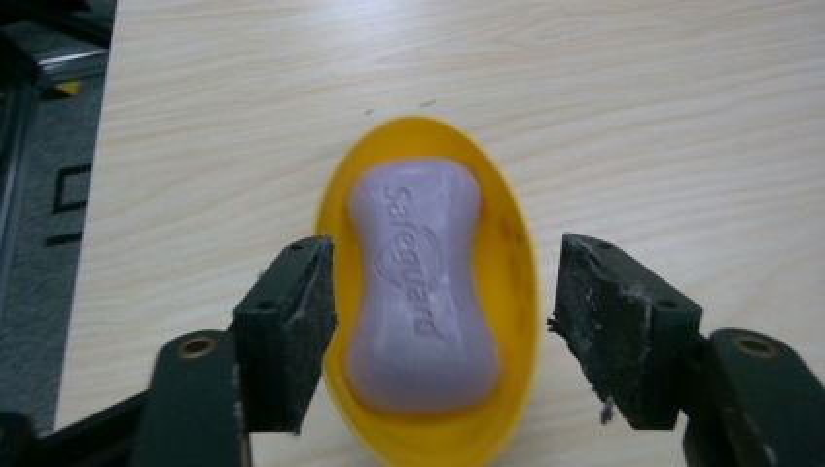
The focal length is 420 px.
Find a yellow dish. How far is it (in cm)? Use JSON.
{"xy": [450, 438], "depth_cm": 13.7}
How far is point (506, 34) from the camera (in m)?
0.26
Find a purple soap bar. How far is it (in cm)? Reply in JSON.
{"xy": [423, 355], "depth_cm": 13.1}
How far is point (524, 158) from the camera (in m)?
0.23
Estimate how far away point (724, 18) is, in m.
0.27
